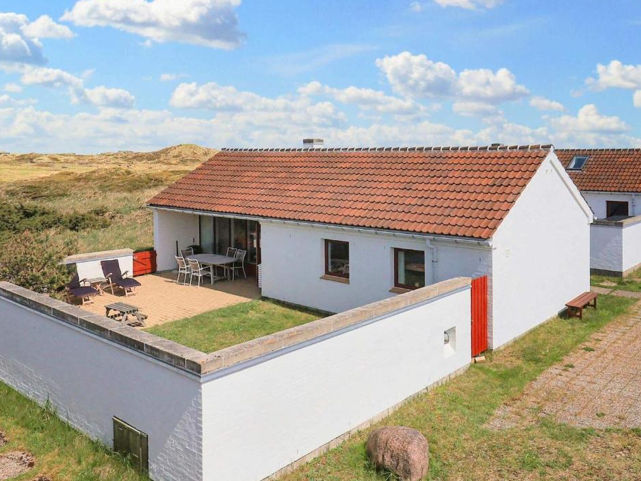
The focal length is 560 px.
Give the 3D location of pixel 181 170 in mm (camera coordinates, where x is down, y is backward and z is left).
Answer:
(-8263, -66748, 16481)

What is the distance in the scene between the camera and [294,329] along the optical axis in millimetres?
7850

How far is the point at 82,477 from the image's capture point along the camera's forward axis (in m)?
7.93

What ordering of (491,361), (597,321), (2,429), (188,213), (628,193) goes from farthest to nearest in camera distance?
(628,193) → (188,213) → (597,321) → (491,361) → (2,429)

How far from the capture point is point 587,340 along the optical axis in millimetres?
13736

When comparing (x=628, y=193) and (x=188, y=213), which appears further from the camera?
(x=628, y=193)

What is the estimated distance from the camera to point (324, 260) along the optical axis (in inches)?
620

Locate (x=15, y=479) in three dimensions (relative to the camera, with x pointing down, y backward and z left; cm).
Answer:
(346, -812, 441)

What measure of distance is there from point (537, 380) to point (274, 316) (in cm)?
696

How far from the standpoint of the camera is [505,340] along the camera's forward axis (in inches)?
517

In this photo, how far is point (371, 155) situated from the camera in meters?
18.1

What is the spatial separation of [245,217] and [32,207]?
2080cm

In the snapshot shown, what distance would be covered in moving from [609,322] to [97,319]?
508 inches

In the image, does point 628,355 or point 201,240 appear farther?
point 201,240

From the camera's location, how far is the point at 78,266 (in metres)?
18.2

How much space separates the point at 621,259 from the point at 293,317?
42.2ft

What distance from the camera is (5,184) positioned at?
2162 inches

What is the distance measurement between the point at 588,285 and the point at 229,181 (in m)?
12.4

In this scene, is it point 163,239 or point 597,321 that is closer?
point 597,321

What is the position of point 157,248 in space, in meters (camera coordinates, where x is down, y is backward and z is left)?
(0.31, -21.14, 6.15)

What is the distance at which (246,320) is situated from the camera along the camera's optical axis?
15.0 metres

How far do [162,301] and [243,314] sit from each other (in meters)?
3.04

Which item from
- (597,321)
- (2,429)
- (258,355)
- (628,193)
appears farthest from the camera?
(628,193)
